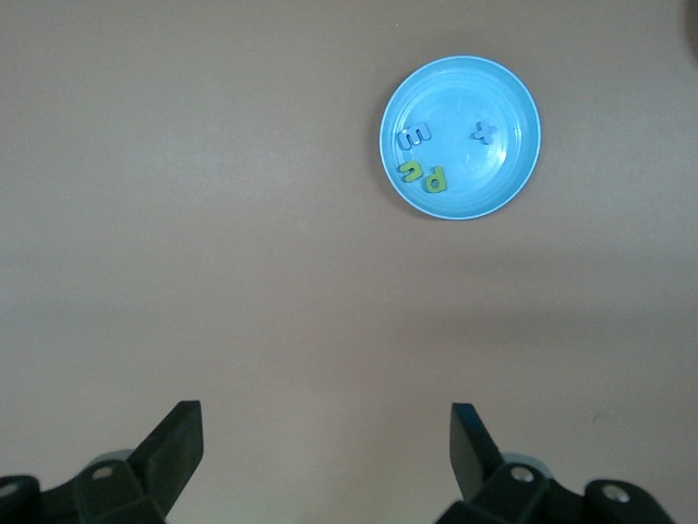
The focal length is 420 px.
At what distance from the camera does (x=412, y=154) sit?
54.9 cm

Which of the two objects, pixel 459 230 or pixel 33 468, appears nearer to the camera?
pixel 459 230

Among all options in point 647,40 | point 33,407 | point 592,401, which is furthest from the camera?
point 33,407

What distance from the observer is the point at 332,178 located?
0.564 metres

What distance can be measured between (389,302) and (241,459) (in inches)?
12.86

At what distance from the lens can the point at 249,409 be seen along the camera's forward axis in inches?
24.36

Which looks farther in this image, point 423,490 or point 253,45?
point 423,490

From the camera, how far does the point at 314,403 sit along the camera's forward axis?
612 millimetres

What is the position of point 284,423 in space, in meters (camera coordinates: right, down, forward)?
(-0.100, 0.229, 0.619)

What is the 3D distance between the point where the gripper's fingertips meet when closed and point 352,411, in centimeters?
47.1

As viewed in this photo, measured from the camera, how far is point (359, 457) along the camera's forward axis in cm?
62.3

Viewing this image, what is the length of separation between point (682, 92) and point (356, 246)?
1.498 ft

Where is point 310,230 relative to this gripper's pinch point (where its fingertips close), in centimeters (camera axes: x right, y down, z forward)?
(-4.7, -11.1, 41.2)

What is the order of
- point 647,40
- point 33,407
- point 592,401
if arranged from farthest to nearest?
point 33,407
point 592,401
point 647,40

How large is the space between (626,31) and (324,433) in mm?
668

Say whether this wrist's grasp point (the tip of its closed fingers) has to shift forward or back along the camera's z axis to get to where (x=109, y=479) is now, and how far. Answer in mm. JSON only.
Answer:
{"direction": "back", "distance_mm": 63}

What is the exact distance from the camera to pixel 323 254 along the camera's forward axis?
58.0 cm

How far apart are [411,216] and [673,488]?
54.7 cm

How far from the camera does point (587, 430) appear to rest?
0.601 metres

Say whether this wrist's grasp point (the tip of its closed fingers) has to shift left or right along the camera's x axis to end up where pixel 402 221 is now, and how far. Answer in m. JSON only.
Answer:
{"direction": "right", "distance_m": 0.078}

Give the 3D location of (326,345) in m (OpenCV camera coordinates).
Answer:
(-0.036, 0.111, 0.599)

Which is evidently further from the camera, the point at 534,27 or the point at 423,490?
the point at 423,490

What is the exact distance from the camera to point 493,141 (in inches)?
21.33

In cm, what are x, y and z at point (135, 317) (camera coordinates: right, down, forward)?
(-31.2, 7.3, 60.5)

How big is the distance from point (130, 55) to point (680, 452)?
937 millimetres

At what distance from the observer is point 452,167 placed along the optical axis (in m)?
0.550

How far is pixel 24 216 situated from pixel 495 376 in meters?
0.702
